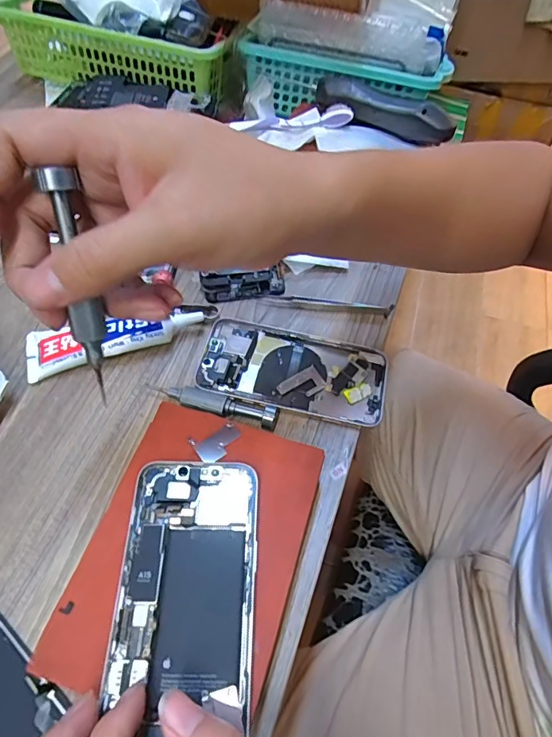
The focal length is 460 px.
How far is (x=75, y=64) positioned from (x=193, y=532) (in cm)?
55.7

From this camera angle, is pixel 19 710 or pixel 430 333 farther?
pixel 430 333

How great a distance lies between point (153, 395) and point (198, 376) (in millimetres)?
37

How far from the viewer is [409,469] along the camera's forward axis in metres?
0.523

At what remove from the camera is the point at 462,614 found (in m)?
0.422

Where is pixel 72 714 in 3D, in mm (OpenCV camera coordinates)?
(-88, 149, 198)

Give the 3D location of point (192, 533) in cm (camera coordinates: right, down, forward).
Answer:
(-4.7, 9.3, 25.9)

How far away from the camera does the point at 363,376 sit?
0.366 m

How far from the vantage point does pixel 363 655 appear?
0.421 m

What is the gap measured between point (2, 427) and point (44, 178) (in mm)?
222

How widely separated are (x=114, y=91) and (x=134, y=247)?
1.392 ft

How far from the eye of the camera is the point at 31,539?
29.7cm

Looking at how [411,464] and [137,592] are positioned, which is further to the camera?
[411,464]

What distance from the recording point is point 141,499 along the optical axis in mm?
267

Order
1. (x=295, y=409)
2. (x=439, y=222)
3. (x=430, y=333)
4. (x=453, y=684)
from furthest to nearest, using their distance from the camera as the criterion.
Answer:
(x=430, y=333) → (x=453, y=684) → (x=295, y=409) → (x=439, y=222)

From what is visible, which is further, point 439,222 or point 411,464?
point 411,464

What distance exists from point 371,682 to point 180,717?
26.6 cm

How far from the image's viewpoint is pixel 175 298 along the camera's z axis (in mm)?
229

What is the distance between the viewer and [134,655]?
0.228 m

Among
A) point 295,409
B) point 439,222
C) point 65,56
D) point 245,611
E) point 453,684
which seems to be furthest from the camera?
point 65,56

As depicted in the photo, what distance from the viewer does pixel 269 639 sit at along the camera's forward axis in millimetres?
237

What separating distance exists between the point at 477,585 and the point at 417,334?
92.9 centimetres

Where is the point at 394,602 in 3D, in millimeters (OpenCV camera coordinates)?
(121, 238, 468)
